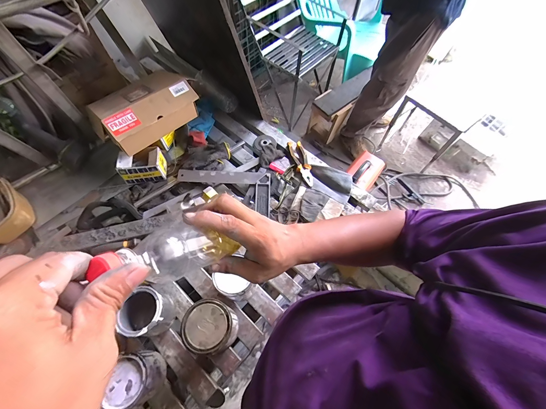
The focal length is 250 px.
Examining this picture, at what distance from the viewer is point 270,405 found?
349 millimetres

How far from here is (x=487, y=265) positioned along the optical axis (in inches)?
9.24

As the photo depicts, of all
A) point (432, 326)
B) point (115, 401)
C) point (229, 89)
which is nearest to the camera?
point (432, 326)

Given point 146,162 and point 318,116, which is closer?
point 146,162

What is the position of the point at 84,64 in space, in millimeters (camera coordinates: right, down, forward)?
(-573, -427, 750)

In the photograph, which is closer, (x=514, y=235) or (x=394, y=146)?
(x=514, y=235)

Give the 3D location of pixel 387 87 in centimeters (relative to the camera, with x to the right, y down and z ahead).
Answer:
(54.3, -55.6, 116.9)

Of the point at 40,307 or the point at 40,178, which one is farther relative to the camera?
the point at 40,178

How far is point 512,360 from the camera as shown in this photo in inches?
6.41

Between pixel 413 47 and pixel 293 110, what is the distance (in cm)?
83.5

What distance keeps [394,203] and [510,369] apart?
1358 mm

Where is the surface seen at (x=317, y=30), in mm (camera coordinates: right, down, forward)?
(283, -1101, 1557)

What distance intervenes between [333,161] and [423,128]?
26.11 inches

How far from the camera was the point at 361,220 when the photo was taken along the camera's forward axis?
42.1 centimetres

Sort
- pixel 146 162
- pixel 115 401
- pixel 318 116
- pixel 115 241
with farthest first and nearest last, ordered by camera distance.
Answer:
pixel 318 116 → pixel 146 162 → pixel 115 241 → pixel 115 401

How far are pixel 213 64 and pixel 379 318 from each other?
0.939 metres

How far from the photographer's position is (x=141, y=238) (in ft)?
2.258

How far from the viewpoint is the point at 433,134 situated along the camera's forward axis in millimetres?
1562

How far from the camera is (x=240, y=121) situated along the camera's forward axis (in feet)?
3.201

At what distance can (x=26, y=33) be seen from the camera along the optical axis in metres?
0.604

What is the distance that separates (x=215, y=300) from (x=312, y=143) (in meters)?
1.310

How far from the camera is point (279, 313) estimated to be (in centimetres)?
65.2

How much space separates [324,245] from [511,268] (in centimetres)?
20.5
